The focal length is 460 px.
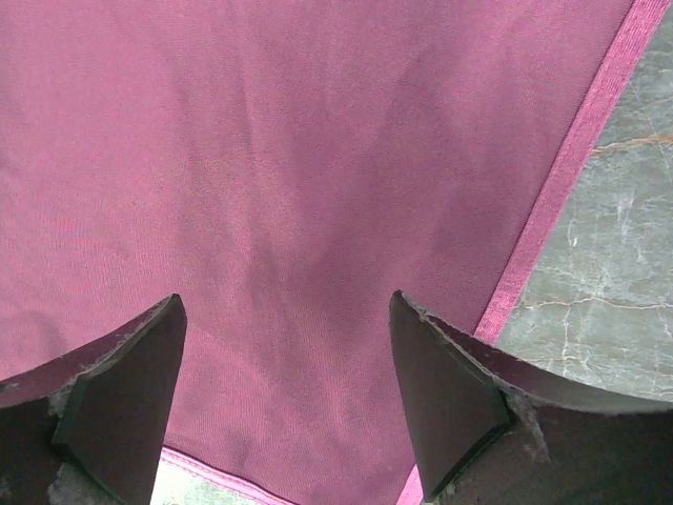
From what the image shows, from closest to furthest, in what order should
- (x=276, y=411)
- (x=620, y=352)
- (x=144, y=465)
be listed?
(x=144, y=465)
(x=620, y=352)
(x=276, y=411)

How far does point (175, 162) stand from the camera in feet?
0.568

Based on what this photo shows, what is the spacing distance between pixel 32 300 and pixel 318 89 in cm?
15.9

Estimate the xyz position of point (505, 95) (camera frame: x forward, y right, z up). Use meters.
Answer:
(0.159, 0.056, 0.053)

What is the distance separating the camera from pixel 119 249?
0.185 meters

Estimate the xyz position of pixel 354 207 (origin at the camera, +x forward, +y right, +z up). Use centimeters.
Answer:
(17.3, 0.6, 1.7)

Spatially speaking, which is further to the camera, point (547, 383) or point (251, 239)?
point (251, 239)

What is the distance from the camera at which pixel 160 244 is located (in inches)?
7.19

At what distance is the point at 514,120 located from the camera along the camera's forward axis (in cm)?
16.0

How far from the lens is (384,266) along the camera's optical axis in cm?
17.7

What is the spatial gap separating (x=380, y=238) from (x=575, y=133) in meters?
0.074

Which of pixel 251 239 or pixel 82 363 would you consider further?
pixel 251 239

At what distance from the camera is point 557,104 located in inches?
6.23

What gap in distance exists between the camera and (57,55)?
6.54 inches

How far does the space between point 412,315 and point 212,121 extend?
0.339ft

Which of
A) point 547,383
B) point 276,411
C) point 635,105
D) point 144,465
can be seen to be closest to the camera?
point 547,383

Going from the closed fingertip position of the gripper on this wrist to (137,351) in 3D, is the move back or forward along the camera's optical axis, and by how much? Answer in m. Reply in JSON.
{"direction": "back", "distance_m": 0.050}

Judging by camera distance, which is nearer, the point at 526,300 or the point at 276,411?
the point at 526,300

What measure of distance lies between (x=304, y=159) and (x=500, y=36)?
0.250 ft

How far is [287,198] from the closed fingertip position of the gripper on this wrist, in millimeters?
46

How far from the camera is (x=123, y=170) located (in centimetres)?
17.6

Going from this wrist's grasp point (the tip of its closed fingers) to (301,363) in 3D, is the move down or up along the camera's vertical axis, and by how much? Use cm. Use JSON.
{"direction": "down", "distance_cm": 2.9}

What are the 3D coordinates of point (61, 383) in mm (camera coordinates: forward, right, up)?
(74, -48, -23)

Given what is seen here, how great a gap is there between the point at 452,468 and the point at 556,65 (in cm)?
13.0

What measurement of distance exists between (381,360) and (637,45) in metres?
0.138

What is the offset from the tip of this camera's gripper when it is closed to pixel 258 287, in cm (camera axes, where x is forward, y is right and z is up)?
(3.6, -1.6, 0.3)

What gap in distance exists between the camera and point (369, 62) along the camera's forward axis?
0.159 metres
